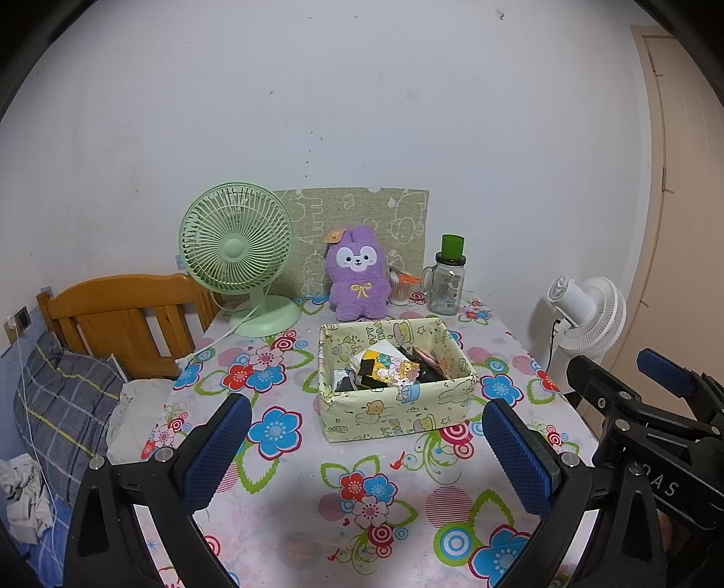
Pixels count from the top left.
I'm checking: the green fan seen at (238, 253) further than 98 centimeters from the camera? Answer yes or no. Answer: No
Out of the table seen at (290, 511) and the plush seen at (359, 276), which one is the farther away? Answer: The plush
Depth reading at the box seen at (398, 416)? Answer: 32.6 centimeters
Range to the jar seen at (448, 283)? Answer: 62.0 centimeters
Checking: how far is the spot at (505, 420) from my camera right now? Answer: 8.6 centimeters
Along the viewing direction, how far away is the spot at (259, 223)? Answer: 42.9 centimeters
